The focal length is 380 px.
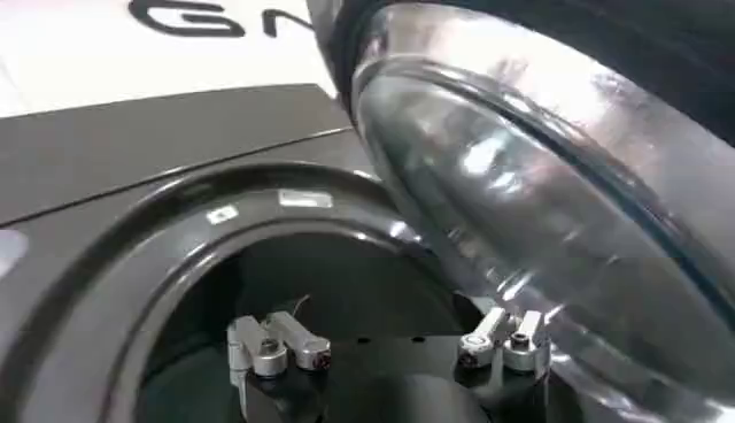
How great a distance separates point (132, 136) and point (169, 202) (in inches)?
5.40

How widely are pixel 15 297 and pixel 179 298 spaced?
123 millimetres

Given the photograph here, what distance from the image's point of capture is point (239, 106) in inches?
23.27

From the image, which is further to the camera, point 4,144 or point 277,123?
point 277,123

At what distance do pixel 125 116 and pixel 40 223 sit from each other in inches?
7.34

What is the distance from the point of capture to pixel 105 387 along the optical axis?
0.282m

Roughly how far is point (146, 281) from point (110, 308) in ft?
0.113

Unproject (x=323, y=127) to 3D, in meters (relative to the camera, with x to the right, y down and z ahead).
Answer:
(-0.077, -0.151, 0.643)

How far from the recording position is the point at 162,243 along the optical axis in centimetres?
37.4

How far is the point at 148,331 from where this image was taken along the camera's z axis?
0.314 metres

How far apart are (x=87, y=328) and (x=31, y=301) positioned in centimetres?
5.2

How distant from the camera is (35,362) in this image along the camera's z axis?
11.16 inches

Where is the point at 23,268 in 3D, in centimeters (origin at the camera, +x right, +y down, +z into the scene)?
(-29.6, 4.5, 32.3)

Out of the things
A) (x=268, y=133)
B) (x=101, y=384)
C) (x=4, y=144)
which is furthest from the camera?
(x=268, y=133)

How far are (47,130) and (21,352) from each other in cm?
26.3

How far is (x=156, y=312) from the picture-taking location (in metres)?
0.326

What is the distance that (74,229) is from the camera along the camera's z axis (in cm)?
36.1

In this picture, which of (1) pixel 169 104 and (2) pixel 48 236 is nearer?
(2) pixel 48 236

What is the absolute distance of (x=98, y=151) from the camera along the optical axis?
43.0 cm

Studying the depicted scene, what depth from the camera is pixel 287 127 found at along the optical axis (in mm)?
604

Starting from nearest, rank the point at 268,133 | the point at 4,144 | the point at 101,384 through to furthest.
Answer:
the point at 101,384 < the point at 4,144 < the point at 268,133

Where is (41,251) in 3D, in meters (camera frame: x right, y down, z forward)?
(-0.293, 0.031, 0.337)

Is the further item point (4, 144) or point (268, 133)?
point (268, 133)
